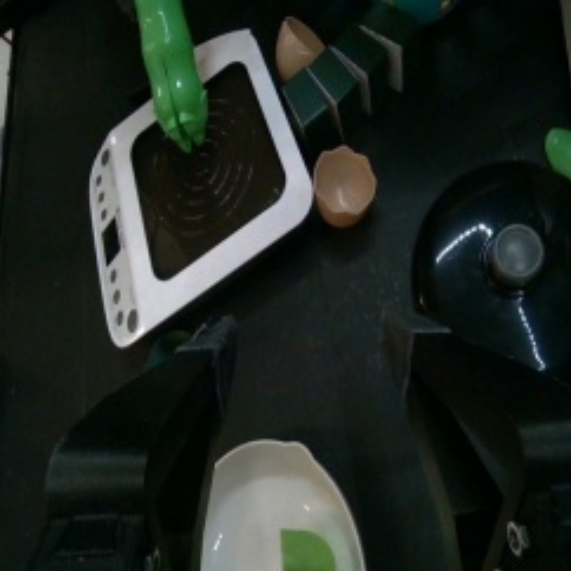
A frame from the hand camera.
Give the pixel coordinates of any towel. I can't tell, because I don't see any towel.
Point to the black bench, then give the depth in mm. (345, 314), 255 mm
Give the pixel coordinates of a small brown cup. (345, 185)
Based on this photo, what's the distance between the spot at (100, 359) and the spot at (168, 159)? Looks like 137 mm.
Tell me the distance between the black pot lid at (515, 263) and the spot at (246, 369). roughly 177 mm
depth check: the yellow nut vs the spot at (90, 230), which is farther I don't see any yellow nut in this image.
